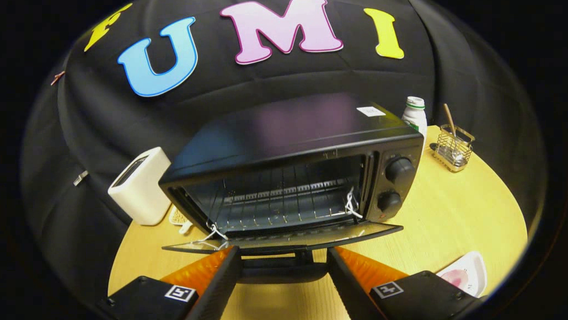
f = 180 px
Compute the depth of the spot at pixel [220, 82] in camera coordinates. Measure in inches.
Estimated at 19.2 in.
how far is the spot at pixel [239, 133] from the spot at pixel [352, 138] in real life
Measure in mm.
It's about 141 mm.
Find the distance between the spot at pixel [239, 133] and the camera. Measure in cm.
23.2 cm or so.
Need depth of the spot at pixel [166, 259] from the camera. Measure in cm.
Approximately 25.9 cm.
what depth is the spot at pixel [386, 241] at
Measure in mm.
Estimated at 231 mm.
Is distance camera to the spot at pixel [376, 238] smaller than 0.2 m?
no
